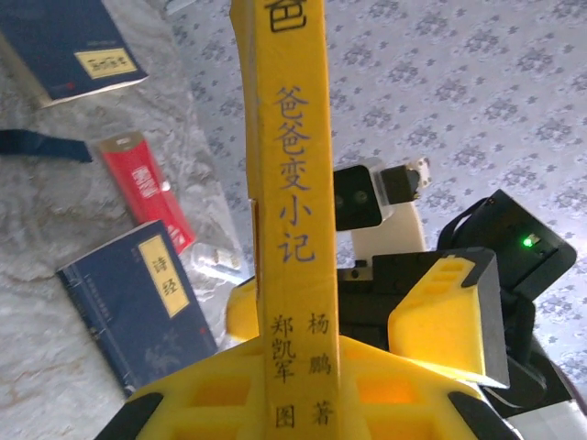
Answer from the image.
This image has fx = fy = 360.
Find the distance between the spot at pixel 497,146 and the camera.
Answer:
Around 0.603 m.
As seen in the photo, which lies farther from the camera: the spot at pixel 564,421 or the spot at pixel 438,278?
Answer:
The spot at pixel 564,421.
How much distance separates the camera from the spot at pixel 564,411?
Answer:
Around 0.278 m.
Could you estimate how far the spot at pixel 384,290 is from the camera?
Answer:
Around 0.224 m.
